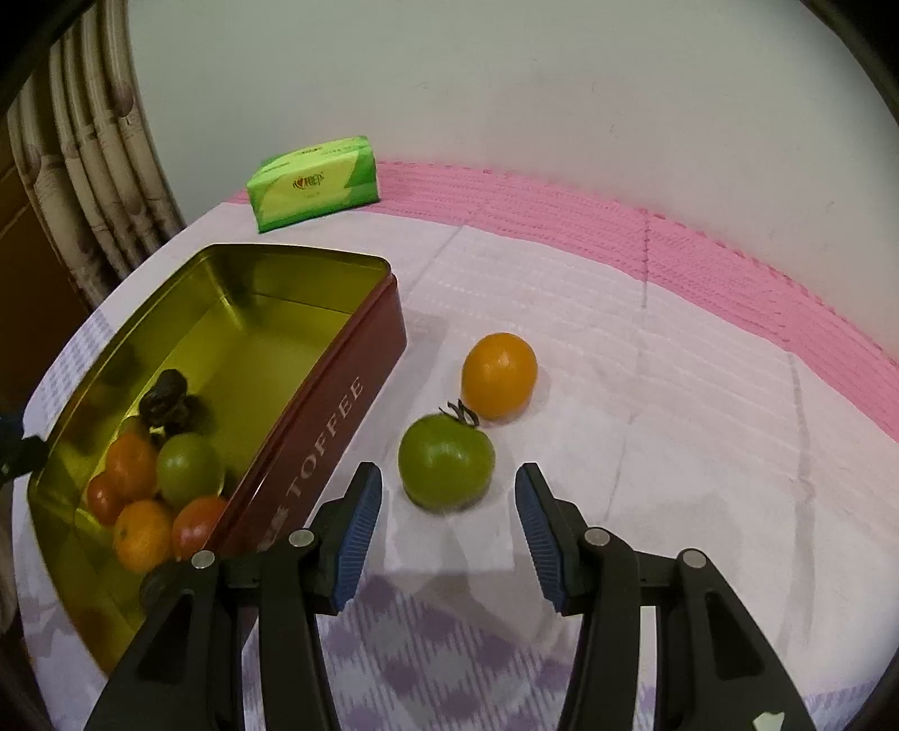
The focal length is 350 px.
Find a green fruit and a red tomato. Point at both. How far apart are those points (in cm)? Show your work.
Green fruit: pixel (444, 457), depth ≈ 12.0 cm
Red tomato: pixel (191, 529), depth ≈ 10.0 cm
Difference in the image plane ≈ 10.5 cm
Depth difference = 12.0 − 10.0 = 2.0 cm
Total distance = √(difference in the image plane² + depth difference²) = √(10.5² + 2.0²) = 10.7 cm
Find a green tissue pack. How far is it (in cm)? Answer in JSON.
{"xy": [304, 184], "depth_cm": 27.6}
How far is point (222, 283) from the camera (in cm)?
22.3
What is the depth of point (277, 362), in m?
0.186
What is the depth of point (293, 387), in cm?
17.5
